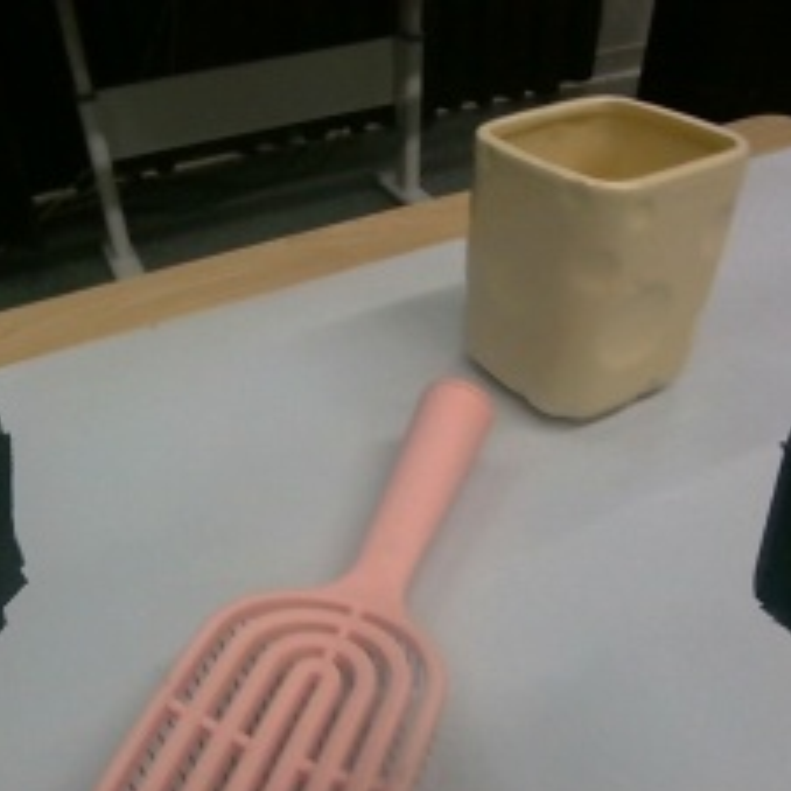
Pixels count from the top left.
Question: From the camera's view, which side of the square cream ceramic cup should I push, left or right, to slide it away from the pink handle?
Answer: left

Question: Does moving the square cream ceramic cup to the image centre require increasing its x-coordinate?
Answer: no

